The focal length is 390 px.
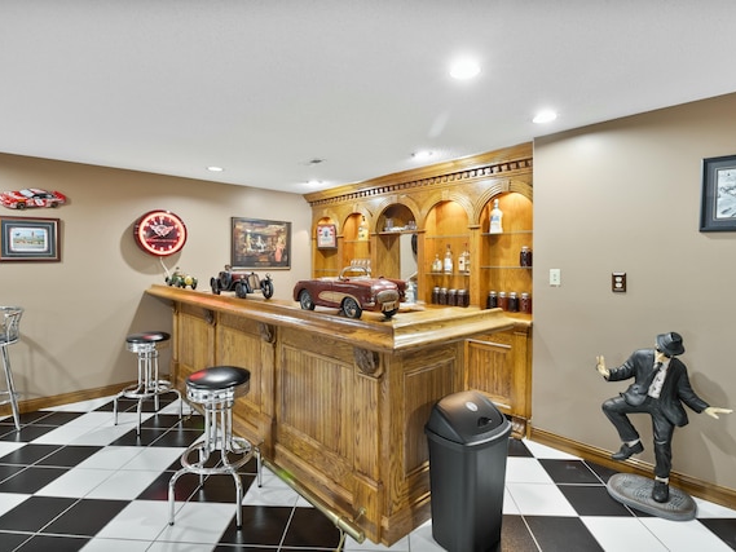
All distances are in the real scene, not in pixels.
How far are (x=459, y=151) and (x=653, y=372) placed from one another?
2229 mm

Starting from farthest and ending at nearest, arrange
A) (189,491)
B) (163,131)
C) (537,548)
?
1. (163,131)
2. (189,491)
3. (537,548)

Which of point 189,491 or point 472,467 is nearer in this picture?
point 472,467

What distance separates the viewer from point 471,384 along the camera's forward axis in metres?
3.72

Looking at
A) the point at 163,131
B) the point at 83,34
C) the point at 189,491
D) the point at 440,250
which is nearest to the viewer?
the point at 83,34

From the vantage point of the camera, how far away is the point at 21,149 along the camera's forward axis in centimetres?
334

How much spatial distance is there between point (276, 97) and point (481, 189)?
7.14 feet

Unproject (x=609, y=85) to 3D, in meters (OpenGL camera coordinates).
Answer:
(1.34, 1.05, -2.19)

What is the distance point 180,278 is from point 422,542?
345 centimetres

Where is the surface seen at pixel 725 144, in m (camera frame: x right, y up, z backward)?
(2.08, 0.77, -2.32)

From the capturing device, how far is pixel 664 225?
252 cm

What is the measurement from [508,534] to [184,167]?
416 centimetres

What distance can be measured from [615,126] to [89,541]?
13.1 feet

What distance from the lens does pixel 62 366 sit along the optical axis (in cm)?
378

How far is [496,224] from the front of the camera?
3770mm

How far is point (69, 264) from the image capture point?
12.5 ft

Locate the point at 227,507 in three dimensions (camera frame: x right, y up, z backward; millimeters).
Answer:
(-828, -1356, -2251)

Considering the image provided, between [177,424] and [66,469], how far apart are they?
0.86m

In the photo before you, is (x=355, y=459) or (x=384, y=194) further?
(x=384, y=194)

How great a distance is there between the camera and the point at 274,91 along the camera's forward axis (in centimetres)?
223

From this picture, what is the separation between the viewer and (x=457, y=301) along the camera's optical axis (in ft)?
13.3

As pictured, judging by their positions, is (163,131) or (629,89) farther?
(163,131)

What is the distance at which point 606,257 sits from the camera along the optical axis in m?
2.76
